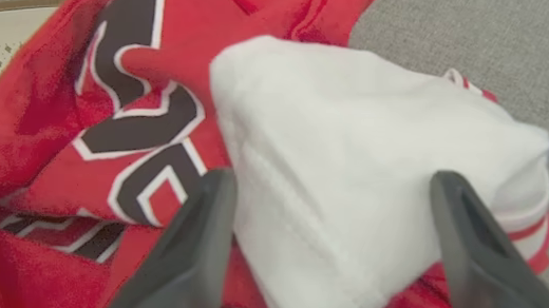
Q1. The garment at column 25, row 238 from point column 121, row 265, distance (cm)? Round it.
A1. Roughly 3 centimeters.

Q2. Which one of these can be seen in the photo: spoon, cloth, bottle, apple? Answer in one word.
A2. Cloth

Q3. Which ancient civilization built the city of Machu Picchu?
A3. The Inca built Machu Picchu in the 15th century.

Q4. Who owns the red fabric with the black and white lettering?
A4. The photo doesn't show who owns it, so I can't tell.

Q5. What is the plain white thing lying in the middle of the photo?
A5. A piece of white fabric

